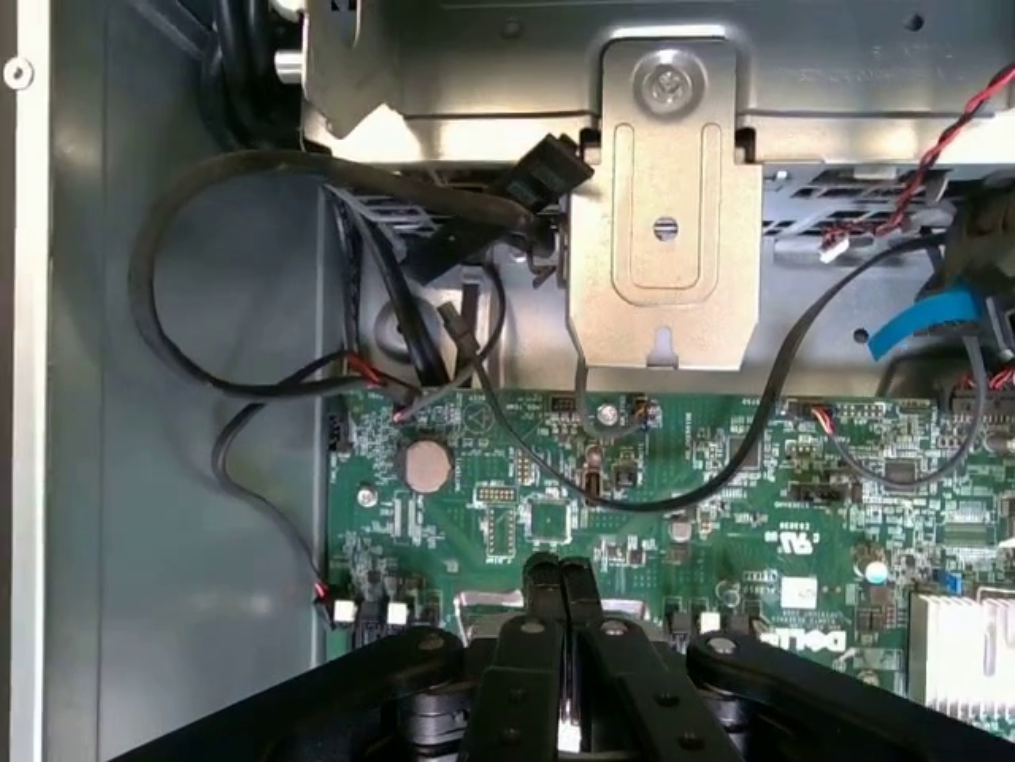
The green circuit board at pixel (804, 551) is the target. Does the metal bracket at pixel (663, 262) need to go farther from the camera or closer to it to reach it? Answer with one word.
farther

Quick check: is the metal bracket narrow enough for fingers that open to 78 mm? (yes/no)
yes

The camera is staying still. Which way should the green circuit board at pixel (804, 551) move so it's centred from side to side in the photo?
left

On the screen, to get to the metal bracket, which vertical direction does the green circuit board at pixel (804, 551) need to take?
up

With the gripper camera fixed, should the metal bracket be shifted right or left to centre it horizontally?
left

